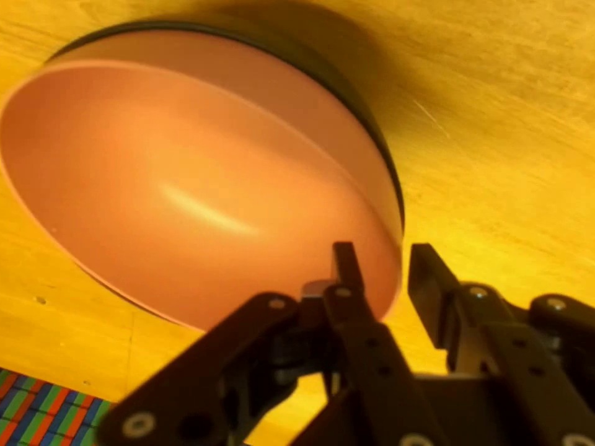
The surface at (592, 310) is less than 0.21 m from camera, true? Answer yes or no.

yes

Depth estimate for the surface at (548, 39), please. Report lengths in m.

0.195

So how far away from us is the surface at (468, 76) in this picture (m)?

0.211

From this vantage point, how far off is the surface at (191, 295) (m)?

0.246

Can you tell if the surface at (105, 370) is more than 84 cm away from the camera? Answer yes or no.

no

